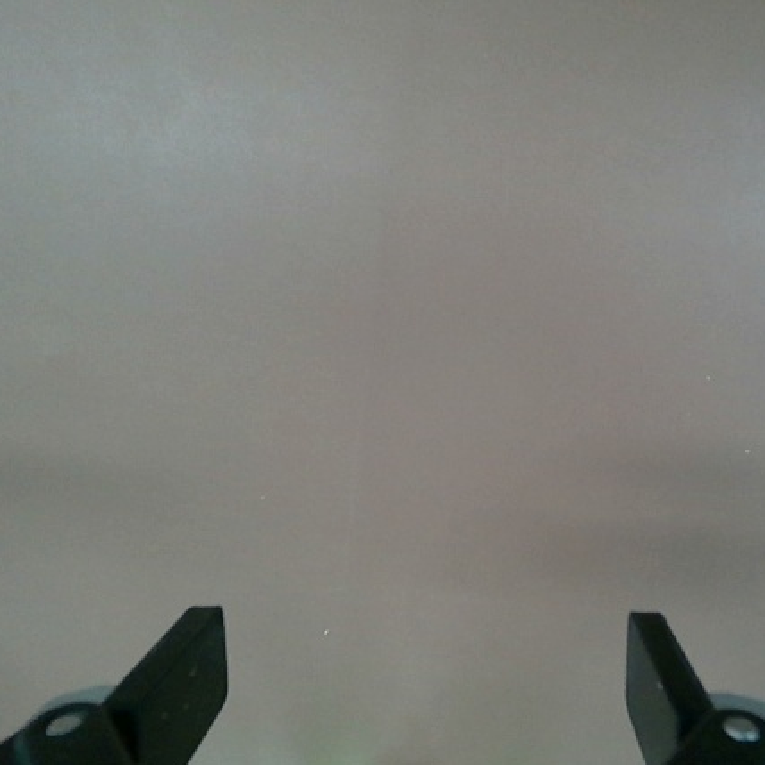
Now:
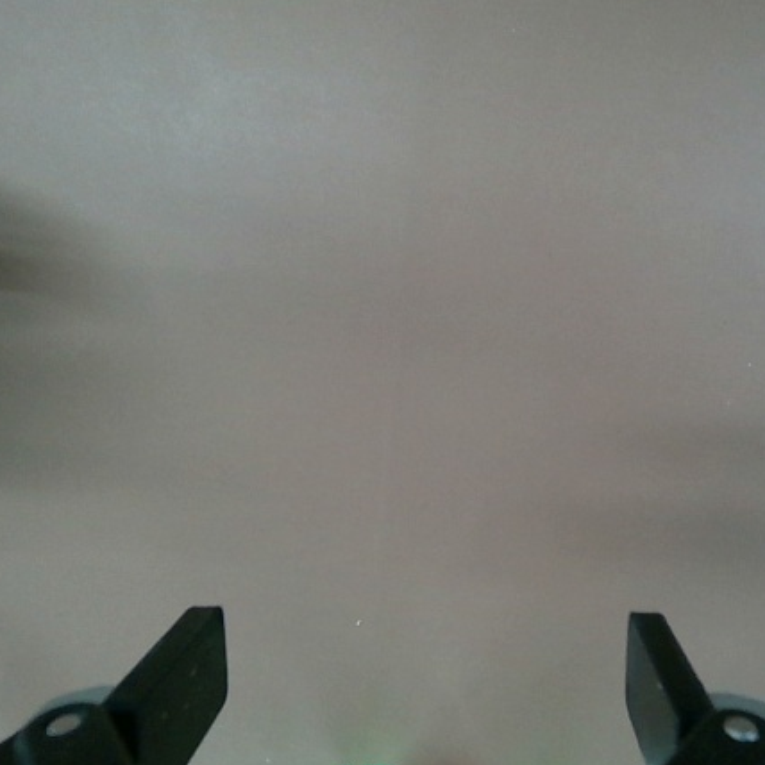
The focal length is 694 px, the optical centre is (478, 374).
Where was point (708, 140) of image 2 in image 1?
[669, 163]
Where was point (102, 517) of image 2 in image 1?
[67, 526]
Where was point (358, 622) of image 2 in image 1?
[326, 632]
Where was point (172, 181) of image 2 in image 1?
[147, 191]
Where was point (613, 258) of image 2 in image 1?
[579, 273]
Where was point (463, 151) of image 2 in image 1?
[436, 168]
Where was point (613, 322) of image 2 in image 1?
[579, 335]
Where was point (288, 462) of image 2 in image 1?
[258, 470]
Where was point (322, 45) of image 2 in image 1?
[300, 63]
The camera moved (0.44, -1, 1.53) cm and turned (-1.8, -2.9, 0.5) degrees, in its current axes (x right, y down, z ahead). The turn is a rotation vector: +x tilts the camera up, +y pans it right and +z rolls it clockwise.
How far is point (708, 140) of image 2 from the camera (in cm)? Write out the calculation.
In image 1: (669, 163)
Lens distortion: small
With the camera's turn undone = (669, 163) rotated by (1.8, 2.9, -0.5) degrees = (708, 134)
Disparity in y = 134 - 140 = -6 px, too small to triangulate
Estimated depth ≈ 55.7 cm
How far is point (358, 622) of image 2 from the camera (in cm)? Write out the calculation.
In image 1: (326, 632)
Lens distortion: small
With the camera's turn undone = (326, 632) rotated by (1.8, 2.9, -0.5) degrees = (366, 606)
Disparity in y = 606 - 622 = -16 px
Pixels from centre = 606 - 374 = 232 px
Depth = (focal length * move down - pixels from centre * move ahead) / disparity = (694 * (-1) - 232 * 1.53) / (-16) = (-694 - 354.96) / (-16) = -1048.96 / (-16) = 65.6 cm
